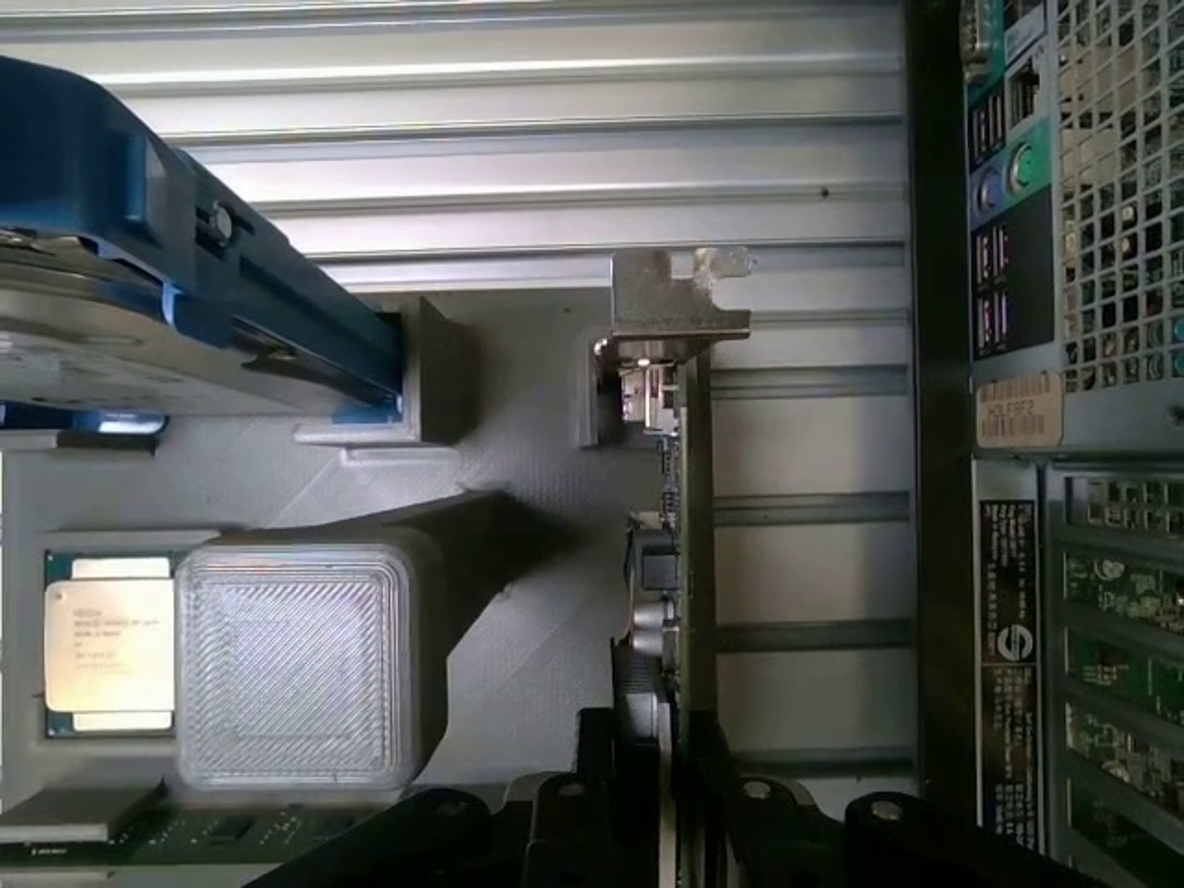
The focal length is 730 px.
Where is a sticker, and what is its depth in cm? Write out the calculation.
Position in the image: (1018, 411)
Edge pixels: (1019, 378), (1019, 446)
Size in the image = 446 − 378 = 68 px
True size ≈ 1.7 cm
Depth = focal length × true size / size in the image = 730 × 1.7 / 68 = 18.2 cm
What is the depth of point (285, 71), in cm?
23.1
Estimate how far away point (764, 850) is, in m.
0.086
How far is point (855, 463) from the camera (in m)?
0.227
